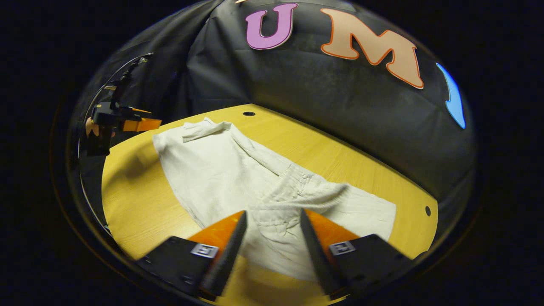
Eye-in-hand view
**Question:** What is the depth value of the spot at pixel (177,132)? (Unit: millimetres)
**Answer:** 367 millimetres

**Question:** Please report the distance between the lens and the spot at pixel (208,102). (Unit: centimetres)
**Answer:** 77.9 centimetres

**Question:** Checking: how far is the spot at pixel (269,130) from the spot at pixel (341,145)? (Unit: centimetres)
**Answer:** 26.9 centimetres

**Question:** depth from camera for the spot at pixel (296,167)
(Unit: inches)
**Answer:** 11.6 inches

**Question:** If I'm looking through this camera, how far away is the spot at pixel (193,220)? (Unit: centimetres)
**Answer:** 17.1 centimetres

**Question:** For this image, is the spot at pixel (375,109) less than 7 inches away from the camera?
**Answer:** no

